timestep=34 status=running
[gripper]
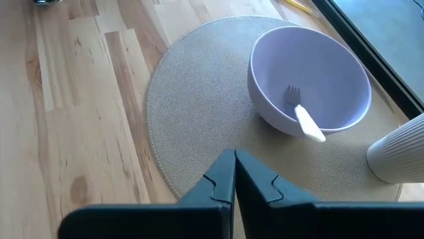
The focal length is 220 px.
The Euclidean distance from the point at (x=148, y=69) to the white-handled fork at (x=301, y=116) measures 8.5in.
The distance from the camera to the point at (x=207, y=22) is 14.5in.
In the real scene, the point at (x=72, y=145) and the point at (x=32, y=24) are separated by 8.1in, point to point.
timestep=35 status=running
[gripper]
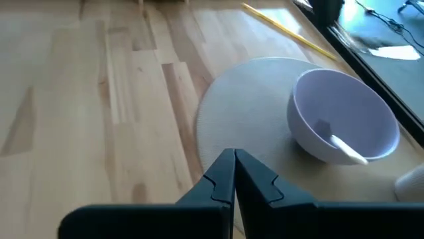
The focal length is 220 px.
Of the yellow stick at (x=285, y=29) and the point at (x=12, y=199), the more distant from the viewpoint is the yellow stick at (x=285, y=29).
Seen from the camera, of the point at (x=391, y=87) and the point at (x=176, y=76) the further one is the point at (x=391, y=87).
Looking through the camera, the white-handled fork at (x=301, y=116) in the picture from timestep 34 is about 8.6in away.
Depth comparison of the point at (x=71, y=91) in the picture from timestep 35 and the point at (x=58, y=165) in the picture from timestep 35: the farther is the point at (x=71, y=91) in the picture from timestep 35.
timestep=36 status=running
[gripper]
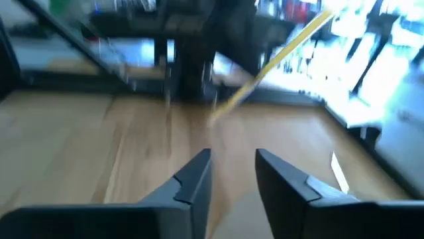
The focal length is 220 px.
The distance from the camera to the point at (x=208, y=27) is 10.3in.
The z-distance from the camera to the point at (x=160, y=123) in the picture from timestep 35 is 12.5in.
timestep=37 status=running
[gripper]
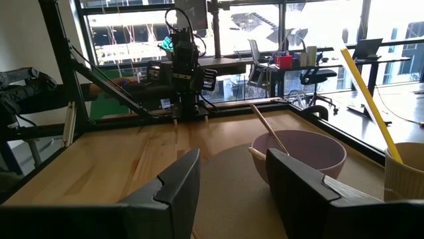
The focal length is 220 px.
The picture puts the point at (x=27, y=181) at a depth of 17.9in.
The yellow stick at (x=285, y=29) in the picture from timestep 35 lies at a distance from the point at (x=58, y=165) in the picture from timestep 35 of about 20.2in.
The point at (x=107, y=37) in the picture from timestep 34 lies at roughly 12.7in from the camera.
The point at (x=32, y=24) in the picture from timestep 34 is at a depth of 12.2in.
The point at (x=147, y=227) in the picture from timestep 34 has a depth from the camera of 1.4in.
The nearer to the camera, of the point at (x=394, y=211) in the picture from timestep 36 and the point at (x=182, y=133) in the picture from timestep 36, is the point at (x=394, y=211) in the picture from timestep 36.
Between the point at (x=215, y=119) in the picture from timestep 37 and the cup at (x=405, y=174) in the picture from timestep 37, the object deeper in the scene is the point at (x=215, y=119) in the picture from timestep 37.
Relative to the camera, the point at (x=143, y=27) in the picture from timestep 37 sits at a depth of 125.8in.
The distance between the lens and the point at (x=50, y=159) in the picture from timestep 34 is 9.4in.
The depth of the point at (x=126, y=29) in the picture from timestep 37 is 125.1in.
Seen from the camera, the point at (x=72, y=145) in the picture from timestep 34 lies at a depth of 9.8in.
